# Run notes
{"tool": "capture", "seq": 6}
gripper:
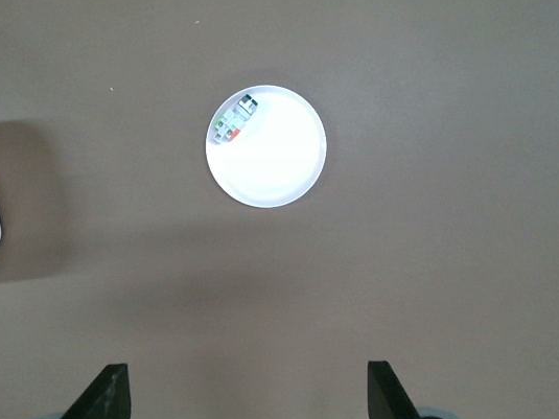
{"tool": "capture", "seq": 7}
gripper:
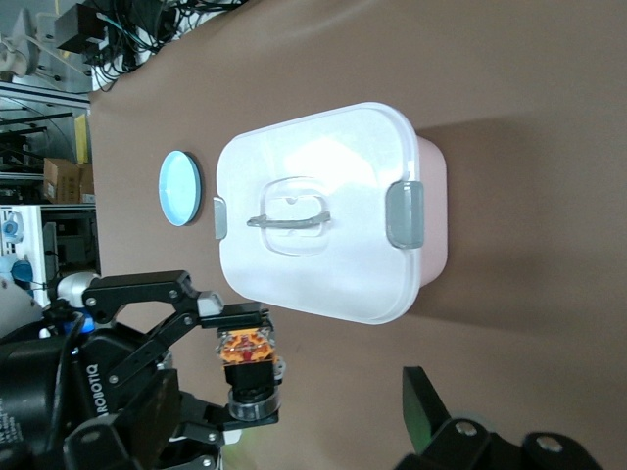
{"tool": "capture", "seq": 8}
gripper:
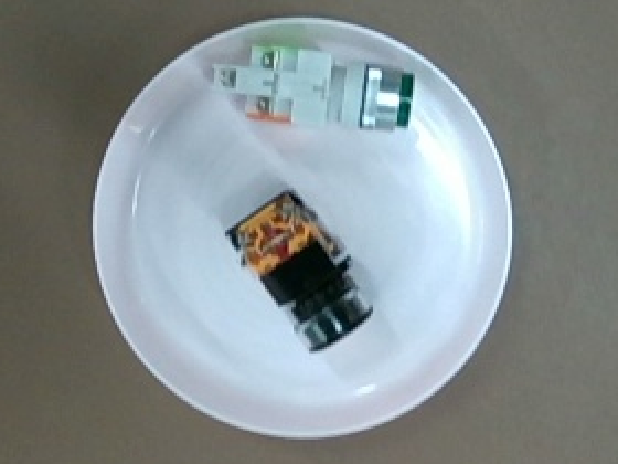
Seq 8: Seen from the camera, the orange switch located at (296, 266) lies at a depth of fourteen inches.
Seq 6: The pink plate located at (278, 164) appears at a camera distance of twenty-five inches.
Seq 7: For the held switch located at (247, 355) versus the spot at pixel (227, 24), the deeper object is the spot at pixel (227, 24).
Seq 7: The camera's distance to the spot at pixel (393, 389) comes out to twenty-three inches.
